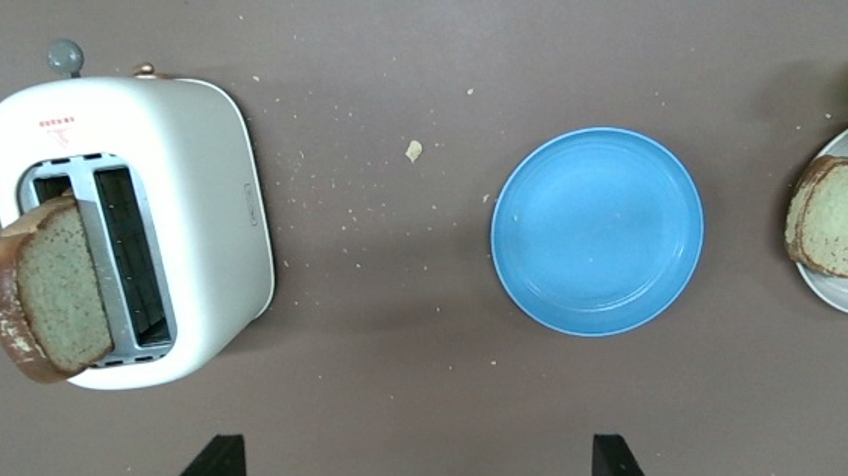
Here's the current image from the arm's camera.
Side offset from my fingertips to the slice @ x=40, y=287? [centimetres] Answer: left: 24.3 centimetres
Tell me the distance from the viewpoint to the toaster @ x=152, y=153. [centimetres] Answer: 39.3 centimetres
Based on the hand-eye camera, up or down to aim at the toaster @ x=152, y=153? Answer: up
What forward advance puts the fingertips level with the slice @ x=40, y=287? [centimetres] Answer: 19.0 centimetres
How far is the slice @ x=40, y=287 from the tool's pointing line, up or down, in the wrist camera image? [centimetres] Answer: up: 0.8 centimetres
